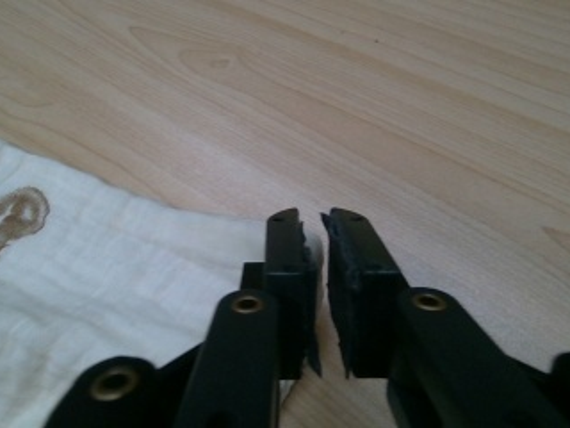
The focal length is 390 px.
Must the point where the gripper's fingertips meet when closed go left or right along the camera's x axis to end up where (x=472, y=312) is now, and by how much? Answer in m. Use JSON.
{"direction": "right", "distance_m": 0.054}

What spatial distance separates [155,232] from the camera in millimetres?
150

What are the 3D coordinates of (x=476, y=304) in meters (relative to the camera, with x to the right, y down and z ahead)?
(0.064, 0.030, 0.129)

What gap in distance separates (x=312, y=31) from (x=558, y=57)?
0.115 metres

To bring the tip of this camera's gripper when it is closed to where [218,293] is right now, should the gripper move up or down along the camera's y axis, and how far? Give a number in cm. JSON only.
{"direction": "down", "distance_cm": 2.2}

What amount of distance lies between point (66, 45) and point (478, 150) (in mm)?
213

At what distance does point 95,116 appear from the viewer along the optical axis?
0.594ft

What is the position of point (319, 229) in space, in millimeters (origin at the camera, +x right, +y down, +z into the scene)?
(13, 6, 144)

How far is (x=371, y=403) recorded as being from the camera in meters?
0.117

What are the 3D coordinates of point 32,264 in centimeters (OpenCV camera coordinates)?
(-9.7, 2.0, 14.7)

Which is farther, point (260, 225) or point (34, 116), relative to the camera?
point (34, 116)

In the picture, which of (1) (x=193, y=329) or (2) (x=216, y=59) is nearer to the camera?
(1) (x=193, y=329)

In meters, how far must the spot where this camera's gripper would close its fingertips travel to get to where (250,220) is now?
0.043

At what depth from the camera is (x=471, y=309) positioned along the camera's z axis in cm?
12.8

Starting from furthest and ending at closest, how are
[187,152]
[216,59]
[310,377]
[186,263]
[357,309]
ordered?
[216,59]
[187,152]
[186,263]
[310,377]
[357,309]

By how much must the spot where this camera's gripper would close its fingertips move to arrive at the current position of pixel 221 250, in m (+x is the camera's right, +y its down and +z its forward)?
(-0.031, 0.007, 0.032)

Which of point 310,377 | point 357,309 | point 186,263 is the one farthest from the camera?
point 186,263

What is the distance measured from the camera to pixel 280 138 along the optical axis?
0.167 m

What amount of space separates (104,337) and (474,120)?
0.168 metres

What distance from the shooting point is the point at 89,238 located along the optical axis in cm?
15.1

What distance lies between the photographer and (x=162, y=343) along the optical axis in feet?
0.426

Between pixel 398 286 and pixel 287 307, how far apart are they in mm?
21

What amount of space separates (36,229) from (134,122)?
0.203 feet

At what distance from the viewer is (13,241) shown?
0.500 feet

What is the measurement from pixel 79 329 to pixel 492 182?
162 millimetres

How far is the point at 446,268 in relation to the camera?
135 mm
